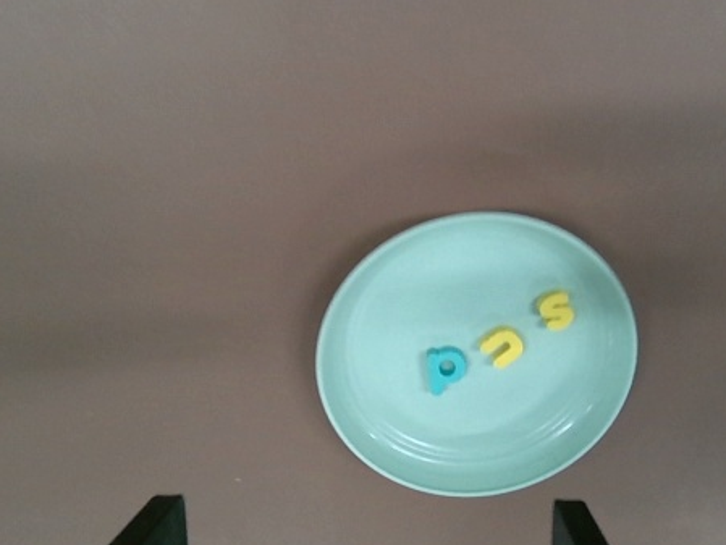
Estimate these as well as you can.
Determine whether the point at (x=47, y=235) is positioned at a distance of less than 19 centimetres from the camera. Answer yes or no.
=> No
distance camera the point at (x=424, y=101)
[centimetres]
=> 34.8
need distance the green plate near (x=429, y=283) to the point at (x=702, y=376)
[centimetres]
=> 20.1
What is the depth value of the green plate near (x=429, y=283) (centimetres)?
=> 38.2
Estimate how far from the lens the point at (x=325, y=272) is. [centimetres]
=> 38.8
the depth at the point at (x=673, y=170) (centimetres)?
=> 35.6
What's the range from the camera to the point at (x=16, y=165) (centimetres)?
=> 37.1
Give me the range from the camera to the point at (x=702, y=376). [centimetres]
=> 40.5
